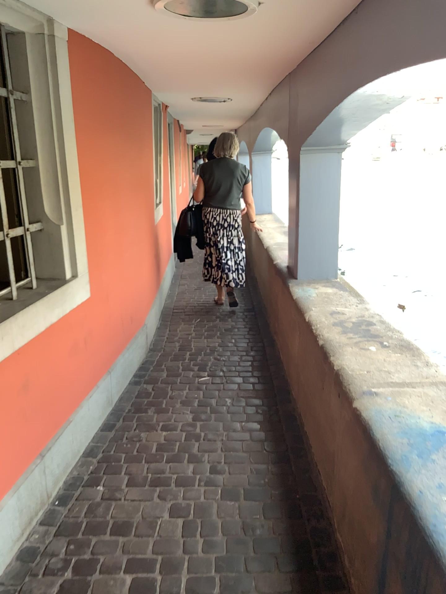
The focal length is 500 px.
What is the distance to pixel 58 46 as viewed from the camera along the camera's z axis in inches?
83.5

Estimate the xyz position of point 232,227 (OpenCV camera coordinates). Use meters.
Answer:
(0.09, -0.58, 4.59)

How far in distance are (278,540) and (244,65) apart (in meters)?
2.50

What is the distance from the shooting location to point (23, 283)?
81.7 inches

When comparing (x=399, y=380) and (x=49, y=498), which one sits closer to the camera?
(x=399, y=380)

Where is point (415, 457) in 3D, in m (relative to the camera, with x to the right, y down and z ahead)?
(0.53, 0.46, 1.37)

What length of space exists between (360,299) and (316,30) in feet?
4.65

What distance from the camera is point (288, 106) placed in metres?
3.24

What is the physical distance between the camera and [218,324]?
4262mm

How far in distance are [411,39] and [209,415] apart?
2127mm

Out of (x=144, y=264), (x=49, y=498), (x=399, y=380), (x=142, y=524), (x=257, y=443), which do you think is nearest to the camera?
(x=399, y=380)

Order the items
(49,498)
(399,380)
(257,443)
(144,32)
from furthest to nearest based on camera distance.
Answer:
(257,443), (144,32), (49,498), (399,380)

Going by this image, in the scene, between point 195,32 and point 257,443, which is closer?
point 195,32

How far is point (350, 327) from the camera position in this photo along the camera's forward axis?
239 cm

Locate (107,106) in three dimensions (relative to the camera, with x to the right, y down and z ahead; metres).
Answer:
(-0.63, -1.01, 2.73)

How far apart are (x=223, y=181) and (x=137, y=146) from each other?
1282 millimetres

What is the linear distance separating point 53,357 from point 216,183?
276 cm

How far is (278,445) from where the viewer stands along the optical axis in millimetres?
2514

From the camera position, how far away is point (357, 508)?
5.42 feet

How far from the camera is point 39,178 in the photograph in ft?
7.33

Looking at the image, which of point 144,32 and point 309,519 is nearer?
point 309,519

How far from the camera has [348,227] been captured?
3180 mm

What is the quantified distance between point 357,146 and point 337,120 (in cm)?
48
